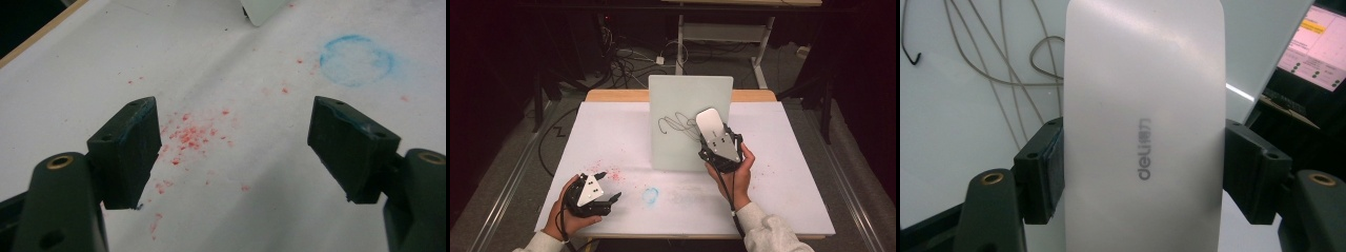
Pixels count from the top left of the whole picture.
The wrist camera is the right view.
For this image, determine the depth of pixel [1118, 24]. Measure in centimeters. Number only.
8.5

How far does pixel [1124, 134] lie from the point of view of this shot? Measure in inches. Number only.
3.4

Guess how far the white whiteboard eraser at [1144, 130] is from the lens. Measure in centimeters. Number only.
8.6

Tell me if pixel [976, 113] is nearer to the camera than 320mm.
Yes

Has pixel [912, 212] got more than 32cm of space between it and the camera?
No

